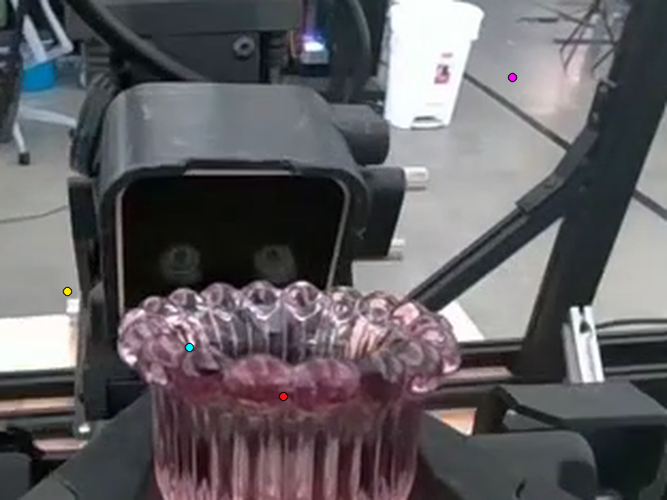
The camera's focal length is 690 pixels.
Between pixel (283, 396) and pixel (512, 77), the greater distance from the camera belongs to pixel (512, 77).
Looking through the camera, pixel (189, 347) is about 0.08 m away.
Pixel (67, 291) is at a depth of 2.19 m.
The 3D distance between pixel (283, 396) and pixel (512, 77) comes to 4.65 m.
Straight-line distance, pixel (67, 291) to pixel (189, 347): 2.29 m.
